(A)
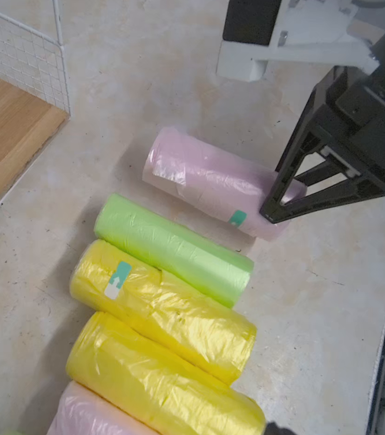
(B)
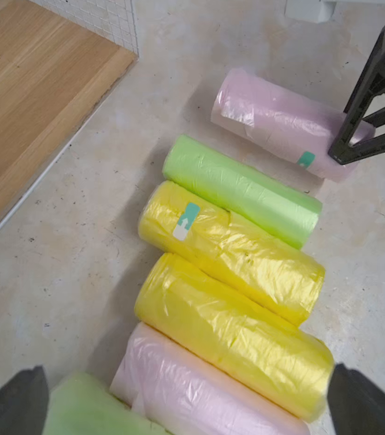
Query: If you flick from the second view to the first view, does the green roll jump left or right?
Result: left
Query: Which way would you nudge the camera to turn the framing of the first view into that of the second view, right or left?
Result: left
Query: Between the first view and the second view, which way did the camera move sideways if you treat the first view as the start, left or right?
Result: left
